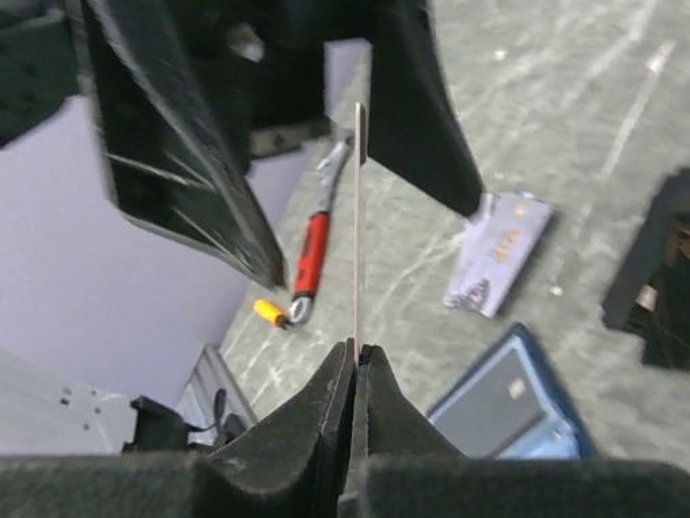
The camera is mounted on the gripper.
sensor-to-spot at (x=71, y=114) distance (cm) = 72.4
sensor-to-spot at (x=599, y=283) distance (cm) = 34.3
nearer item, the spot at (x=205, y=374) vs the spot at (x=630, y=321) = spot at (x=630, y=321)
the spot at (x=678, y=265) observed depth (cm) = 29.8
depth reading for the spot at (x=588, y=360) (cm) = 32.8
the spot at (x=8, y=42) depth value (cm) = 27.5
